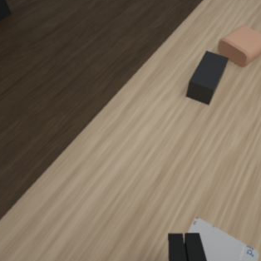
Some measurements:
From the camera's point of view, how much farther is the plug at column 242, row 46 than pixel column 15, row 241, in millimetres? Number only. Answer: 86
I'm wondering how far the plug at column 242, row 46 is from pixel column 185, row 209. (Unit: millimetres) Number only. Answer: 200
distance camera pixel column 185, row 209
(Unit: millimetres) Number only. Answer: 200
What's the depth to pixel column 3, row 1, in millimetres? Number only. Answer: 1599
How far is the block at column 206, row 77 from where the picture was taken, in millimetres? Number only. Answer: 253
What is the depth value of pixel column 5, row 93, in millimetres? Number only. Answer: 1294
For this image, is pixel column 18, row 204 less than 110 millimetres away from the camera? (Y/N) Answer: N
